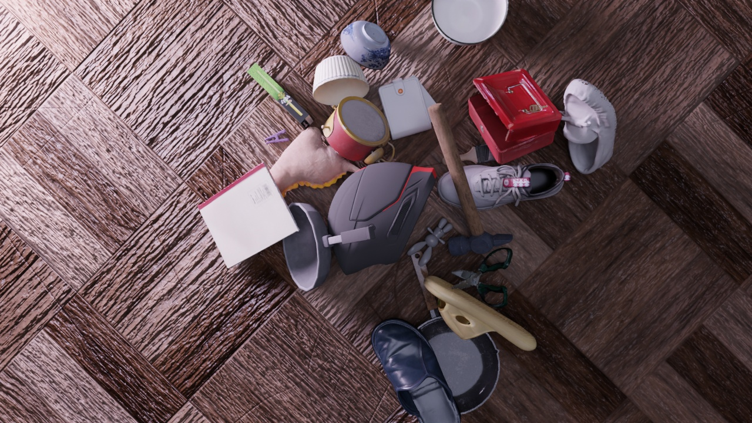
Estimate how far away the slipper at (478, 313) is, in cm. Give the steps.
Edge pixels: (423, 283), (534, 349)
True size across the line of sight ≈ 25.7 cm
Size in the image = √((534 - 423)² + (349 - 283)²) = 129 px
Focal length ≈ 540 px
Depth = focal length · true size / size in the image = 540 · 25.7 / 129 = 107.6 cm
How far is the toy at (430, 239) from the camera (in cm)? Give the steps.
Edge pixels: (452, 225), (418, 263)
True size across the line of sight ≈ 10.7 cm
Size in the image = √((452 - 418)² + (263 - 225)²) = 51 px
Depth = focal length · true size / size in the image = 540 · 10.7 / 51 = 113.3 cm
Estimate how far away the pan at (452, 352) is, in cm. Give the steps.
Edge pixels: (414, 253), (488, 399)
True size across the line of sight ≈ 34.4 cm
Size in the image = √((488 - 414)² + (399 - 253)²) = 164 px
Depth = focal length · true size / size in the image = 540 · 34.4 / 164 = 113.3 cm
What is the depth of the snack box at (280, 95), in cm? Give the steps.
Edge pixels: (250, 67), (310, 124)
True size across the line of sight ≈ 17.1 cm
Size in the image = √((310 - 250)² + (124 - 67)²) = 83 px
Depth = focal length · true size / size in the image = 540 · 17.1 / 83 = 111.3 cm
